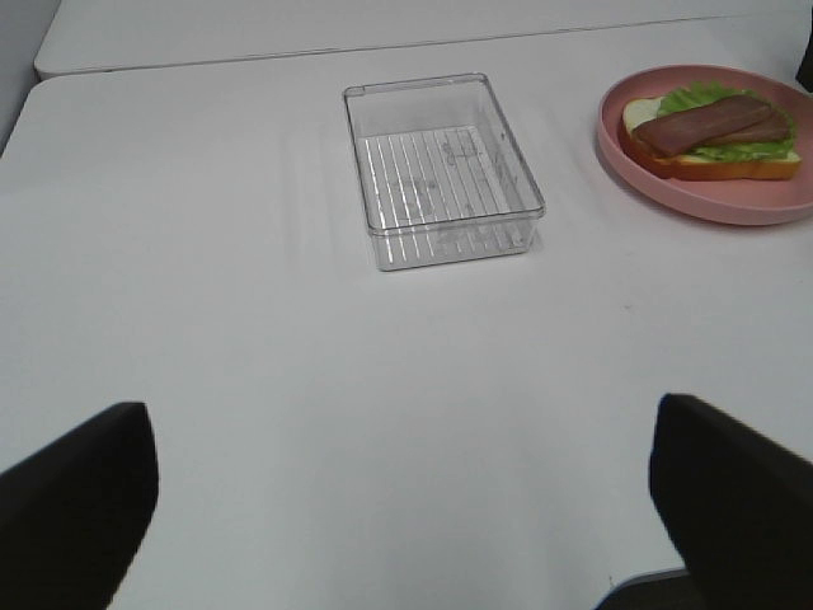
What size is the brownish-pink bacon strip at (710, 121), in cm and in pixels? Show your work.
Real size ≈ 11.4 cm
Endpoints: (647, 143), (766, 103)
Size in pixels = sqrt((766 - 647)^2 + (143 - 103)^2) = 126 px
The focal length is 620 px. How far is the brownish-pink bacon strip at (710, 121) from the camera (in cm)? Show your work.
Depth = focal length * real size / size in pixels = 620 * 11.4 / 126 = 56.1 cm
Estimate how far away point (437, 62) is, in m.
0.68
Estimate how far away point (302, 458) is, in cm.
38.5
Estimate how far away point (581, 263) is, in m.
0.49
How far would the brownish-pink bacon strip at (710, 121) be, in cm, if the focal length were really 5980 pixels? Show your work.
Depth = focal length * real size / size in pixels = 5980 * 11.4 / 126 = 541.0 cm
